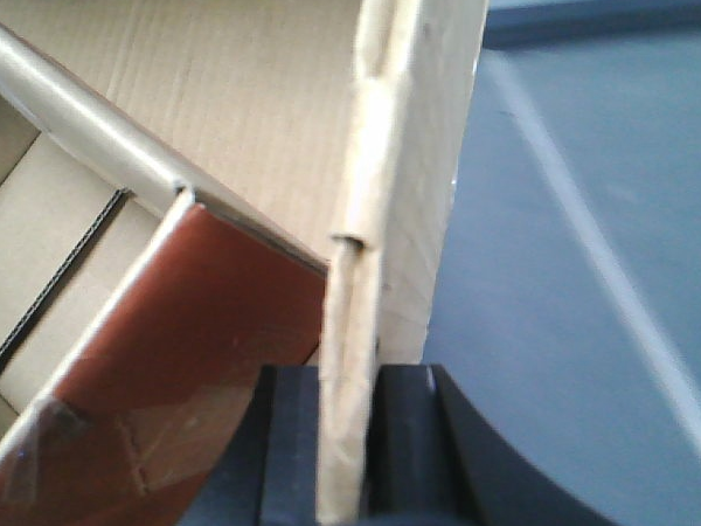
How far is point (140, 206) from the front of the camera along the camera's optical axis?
313mm

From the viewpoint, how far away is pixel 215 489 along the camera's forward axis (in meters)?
0.076

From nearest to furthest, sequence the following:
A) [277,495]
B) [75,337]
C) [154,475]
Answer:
[277,495], [154,475], [75,337]

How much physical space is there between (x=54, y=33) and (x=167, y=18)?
69 millimetres

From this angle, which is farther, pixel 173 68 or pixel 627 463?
pixel 627 463

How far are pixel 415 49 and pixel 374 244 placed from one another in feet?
0.102

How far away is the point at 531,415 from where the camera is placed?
0.570 meters

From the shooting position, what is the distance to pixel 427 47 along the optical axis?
97 mm

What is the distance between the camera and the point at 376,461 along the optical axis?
0.287 ft

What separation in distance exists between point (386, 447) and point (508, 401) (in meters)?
0.528

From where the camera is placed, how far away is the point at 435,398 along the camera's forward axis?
0.098 meters

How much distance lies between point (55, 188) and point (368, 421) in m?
0.295

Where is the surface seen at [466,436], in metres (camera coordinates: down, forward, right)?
(0.025, 0.085, 0.017)

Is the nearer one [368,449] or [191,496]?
[368,449]

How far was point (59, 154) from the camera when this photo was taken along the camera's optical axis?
1.095ft

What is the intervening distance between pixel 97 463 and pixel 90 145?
76 mm

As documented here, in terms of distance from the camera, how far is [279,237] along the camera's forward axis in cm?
13.8

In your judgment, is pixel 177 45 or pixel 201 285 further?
pixel 177 45

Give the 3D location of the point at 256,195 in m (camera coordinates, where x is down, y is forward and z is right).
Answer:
(-0.033, 0.282, -0.046)

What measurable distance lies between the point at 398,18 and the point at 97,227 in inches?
10.33

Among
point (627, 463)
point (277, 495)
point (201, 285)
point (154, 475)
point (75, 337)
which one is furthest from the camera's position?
point (627, 463)

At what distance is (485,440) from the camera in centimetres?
8.5

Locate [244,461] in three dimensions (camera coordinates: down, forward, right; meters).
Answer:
(0.028, 0.083, -0.015)
